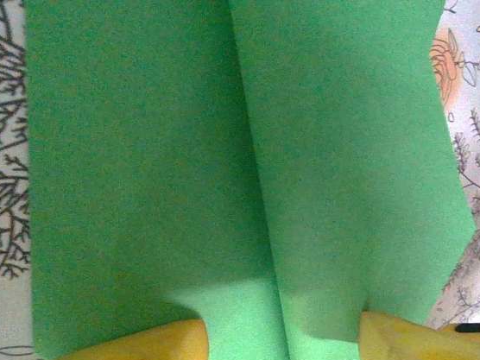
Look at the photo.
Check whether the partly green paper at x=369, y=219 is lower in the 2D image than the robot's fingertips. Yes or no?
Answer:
No
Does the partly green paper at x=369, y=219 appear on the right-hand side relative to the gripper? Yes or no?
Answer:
Yes
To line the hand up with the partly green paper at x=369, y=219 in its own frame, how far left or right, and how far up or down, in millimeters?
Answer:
Right 26 millimeters / up 27 millimeters
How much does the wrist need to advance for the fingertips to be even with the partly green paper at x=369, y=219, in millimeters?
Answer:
16 millimeters
